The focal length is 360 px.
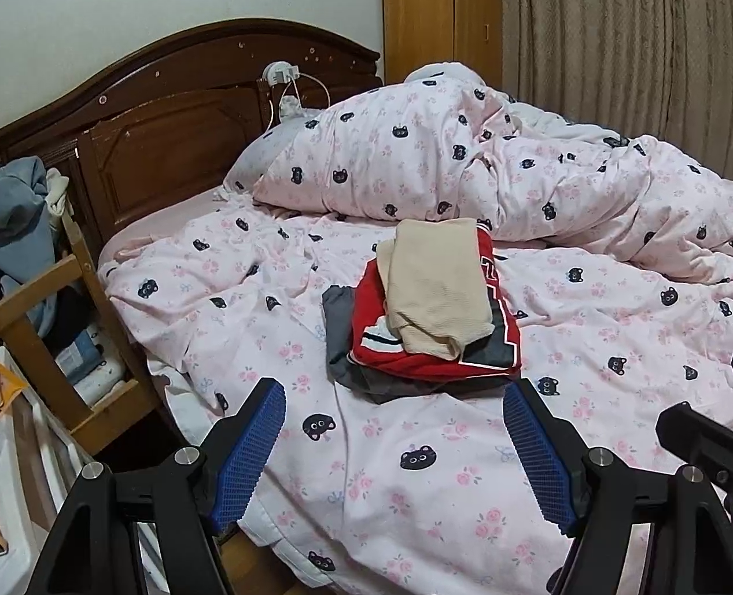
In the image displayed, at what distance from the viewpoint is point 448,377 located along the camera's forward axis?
0.34 m

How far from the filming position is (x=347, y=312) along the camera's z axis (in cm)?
41.5

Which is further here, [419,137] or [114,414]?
[419,137]

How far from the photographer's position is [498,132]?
80.3cm

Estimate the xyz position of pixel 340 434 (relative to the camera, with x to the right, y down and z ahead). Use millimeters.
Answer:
(-26, 131, 321)

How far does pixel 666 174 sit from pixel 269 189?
80.7cm

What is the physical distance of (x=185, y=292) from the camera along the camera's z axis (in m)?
0.47

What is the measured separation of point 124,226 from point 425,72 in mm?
1000

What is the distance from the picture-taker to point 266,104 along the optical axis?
1.15 meters

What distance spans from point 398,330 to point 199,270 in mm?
332

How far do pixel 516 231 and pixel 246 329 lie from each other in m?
0.48

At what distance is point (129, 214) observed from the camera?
2.930 feet

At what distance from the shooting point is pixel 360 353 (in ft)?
1.07

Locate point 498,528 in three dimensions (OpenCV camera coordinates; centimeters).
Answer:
(10.6, 19.3, 23.3)

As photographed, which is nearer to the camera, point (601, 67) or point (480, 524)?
point (480, 524)

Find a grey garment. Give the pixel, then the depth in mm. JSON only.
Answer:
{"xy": [338, 341], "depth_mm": 390}

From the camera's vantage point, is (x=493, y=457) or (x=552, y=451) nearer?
(x=552, y=451)

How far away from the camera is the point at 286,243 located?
63.7 cm
